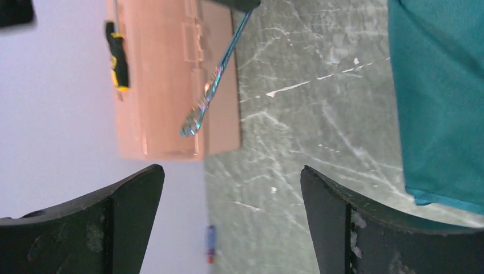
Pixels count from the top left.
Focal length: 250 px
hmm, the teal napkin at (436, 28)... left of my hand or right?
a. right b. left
a. right
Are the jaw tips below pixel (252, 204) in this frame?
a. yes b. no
b. no
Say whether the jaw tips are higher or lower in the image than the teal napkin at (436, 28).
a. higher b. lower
b. lower
